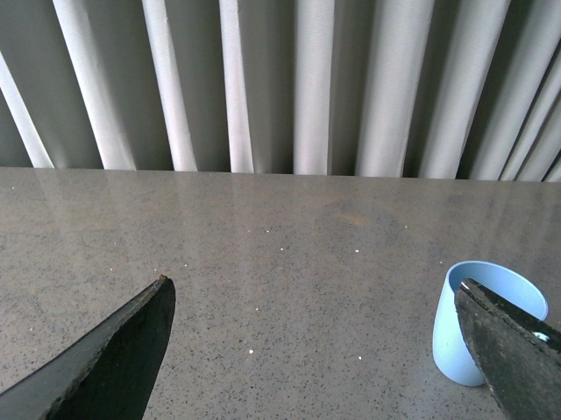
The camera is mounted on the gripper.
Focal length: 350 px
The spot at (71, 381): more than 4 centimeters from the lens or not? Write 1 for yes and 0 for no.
1
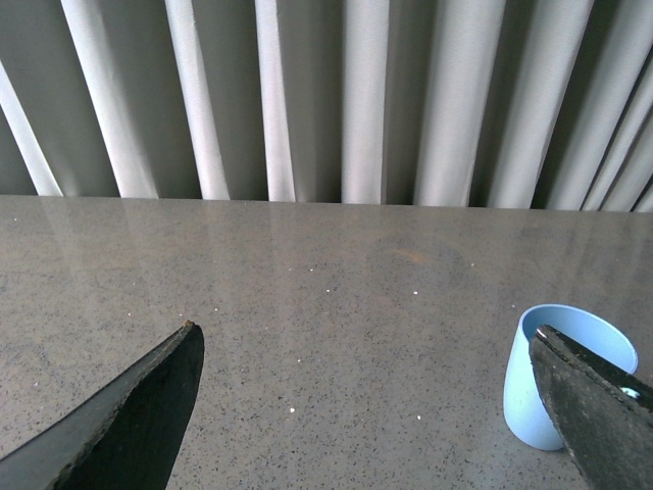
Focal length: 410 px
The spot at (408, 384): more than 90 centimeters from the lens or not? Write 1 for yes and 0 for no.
0
